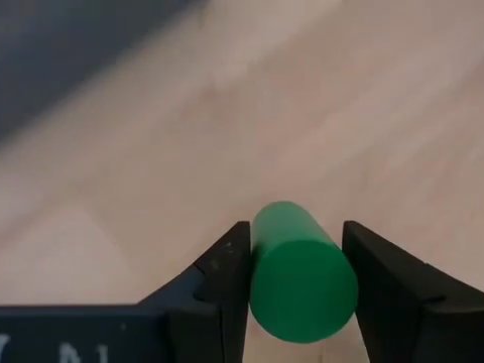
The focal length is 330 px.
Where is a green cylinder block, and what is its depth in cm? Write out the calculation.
Position in the image: (305, 280)
Endpoints: (253, 271), (353, 273)
Apparent size = sqrt((353 - 253)**2 + (273 - 271)**2) = 100 px
Physical size ~ 2.6 cm
Distance from the camera = focal length * physical size / apparent size = 330 * 2.6 / 100 = 8.6 cm
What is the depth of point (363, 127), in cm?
18.5
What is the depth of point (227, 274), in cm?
7.0
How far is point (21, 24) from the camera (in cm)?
16.8
